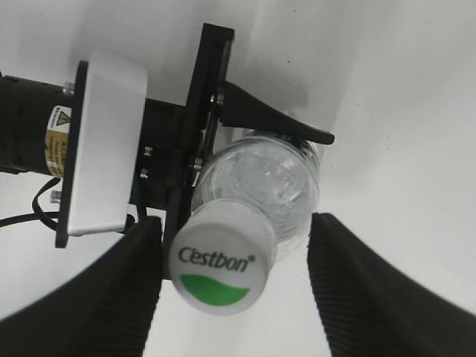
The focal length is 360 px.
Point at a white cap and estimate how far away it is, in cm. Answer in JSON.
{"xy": [222, 256], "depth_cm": 9.6}
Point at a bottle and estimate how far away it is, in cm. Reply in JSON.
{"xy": [256, 193], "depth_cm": 14.8}
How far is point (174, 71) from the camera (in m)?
0.27
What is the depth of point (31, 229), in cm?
33.4
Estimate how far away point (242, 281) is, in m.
0.10
